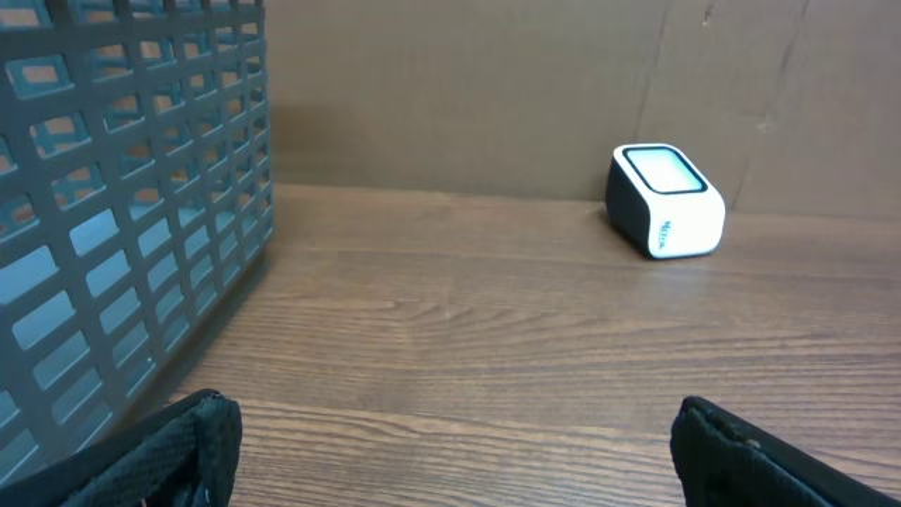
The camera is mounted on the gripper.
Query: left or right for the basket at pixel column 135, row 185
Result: left
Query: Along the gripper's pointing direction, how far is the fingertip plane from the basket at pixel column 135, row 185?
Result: approximately 153 mm
